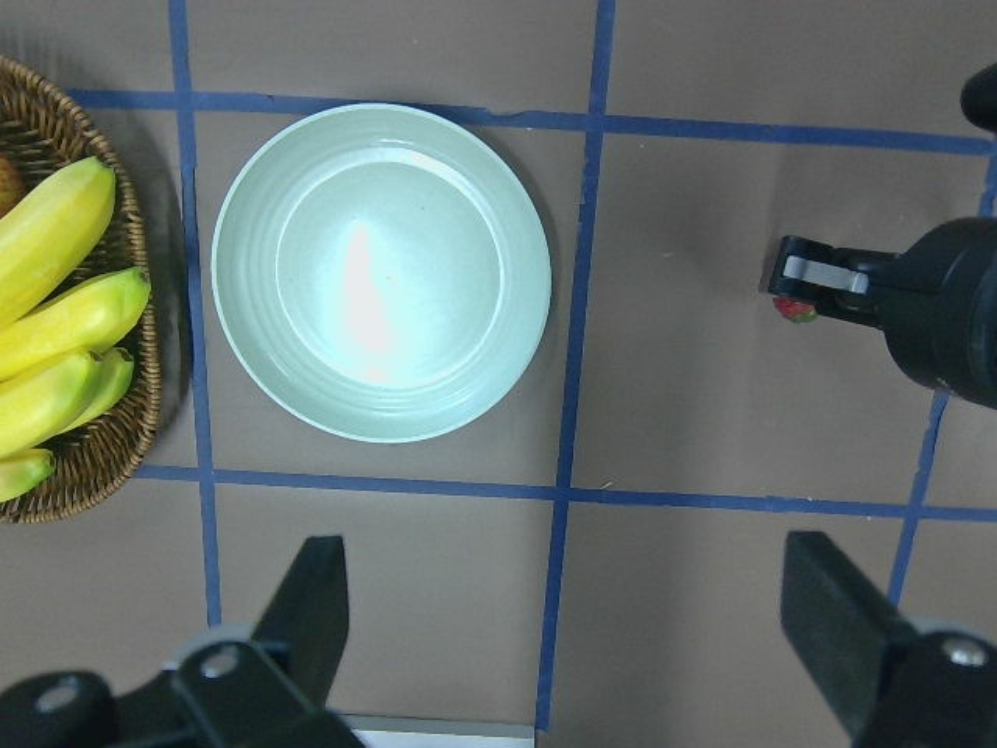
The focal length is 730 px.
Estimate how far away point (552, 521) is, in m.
0.49
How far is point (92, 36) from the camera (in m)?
0.41
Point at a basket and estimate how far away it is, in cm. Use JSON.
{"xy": [47, 131], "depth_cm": 41.2}
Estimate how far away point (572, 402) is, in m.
0.47
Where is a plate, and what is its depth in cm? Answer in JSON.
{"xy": [382, 257], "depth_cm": 43.9}
